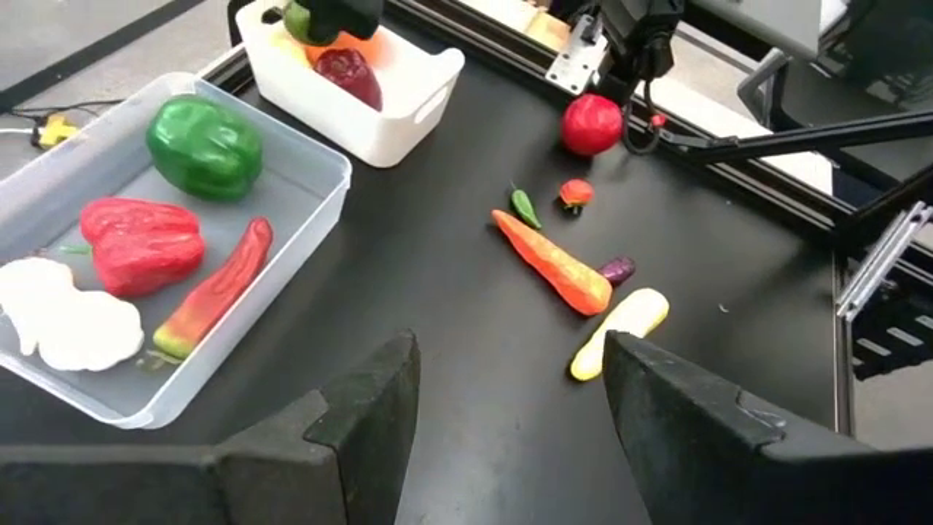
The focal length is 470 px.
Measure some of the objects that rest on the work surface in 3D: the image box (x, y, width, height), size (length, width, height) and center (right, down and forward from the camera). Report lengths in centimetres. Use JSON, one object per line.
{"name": "orange carrot", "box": [491, 210, 121, 105], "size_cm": [13.7, 3.2, 3.5], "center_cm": [7.9, 0.0, 46.7]}

